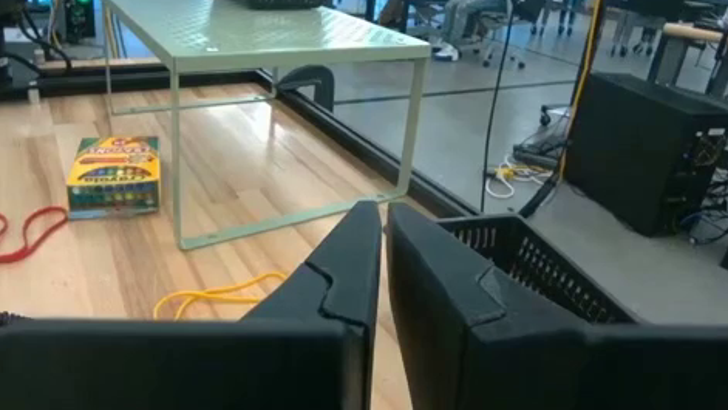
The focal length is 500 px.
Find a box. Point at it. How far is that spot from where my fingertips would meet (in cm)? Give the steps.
Where the fingertips would meet: at (391, 222), depth ≈ 10.9 cm
Box: at (115, 177), depth ≈ 43.0 cm
Forward = object depth - fingertip depth = 43.0 - 10.9 = 32.1 cm
Right of the fingertips ≈ -20.6 cm
Down from the fingertips ≈ 1.6 cm
Straight-line distance = √(forward² + right² + down²) = √(32.1² + (-20.6)² + 1.6²) = 38.2 cm
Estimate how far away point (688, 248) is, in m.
2.054
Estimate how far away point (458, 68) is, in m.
4.444
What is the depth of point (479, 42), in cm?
450.0
